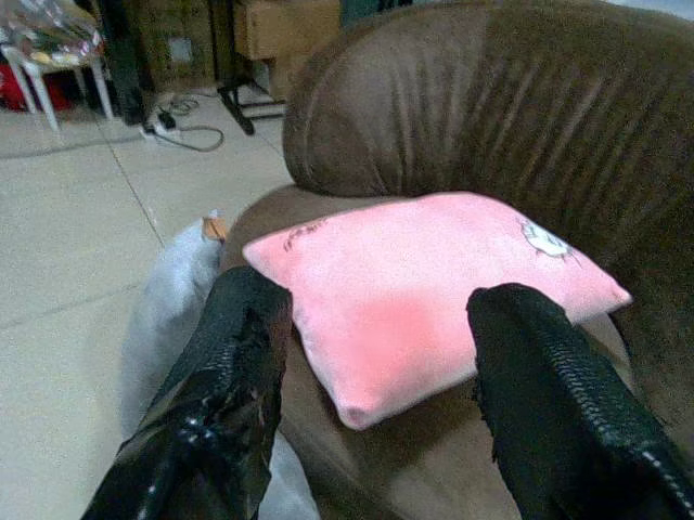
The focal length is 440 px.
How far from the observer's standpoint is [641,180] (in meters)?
0.614

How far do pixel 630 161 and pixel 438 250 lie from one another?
1.186 ft

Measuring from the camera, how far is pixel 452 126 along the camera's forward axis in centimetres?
76.8

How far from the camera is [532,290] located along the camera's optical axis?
9.4 cm

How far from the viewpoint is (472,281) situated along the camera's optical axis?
0.450m

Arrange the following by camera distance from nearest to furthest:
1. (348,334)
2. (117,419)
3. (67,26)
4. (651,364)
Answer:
1. (348,334)
2. (651,364)
3. (117,419)
4. (67,26)

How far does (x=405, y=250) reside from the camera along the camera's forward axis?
0.475 m

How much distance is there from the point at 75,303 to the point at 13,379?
0.210 meters

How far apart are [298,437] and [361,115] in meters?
0.518

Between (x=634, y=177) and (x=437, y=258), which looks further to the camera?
(x=634, y=177)

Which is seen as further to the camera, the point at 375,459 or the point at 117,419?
the point at 117,419

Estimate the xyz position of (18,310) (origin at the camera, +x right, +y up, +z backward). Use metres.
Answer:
(-0.761, -0.126, -1.010)

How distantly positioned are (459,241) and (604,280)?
0.182 metres

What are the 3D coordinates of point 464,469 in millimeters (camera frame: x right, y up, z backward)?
(118, -216, -441)

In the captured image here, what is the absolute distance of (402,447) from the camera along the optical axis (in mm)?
454

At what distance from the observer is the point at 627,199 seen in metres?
0.627

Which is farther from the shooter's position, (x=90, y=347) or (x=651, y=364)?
(x=90, y=347)

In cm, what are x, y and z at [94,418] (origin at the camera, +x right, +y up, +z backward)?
(-48.8, -31.5, -84.3)

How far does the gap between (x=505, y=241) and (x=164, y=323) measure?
46.5 cm

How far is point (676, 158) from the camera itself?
0.585 m

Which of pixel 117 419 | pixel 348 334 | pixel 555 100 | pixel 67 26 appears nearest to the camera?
pixel 348 334

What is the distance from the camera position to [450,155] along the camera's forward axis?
789 mm

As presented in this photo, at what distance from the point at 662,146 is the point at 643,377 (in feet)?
1.023
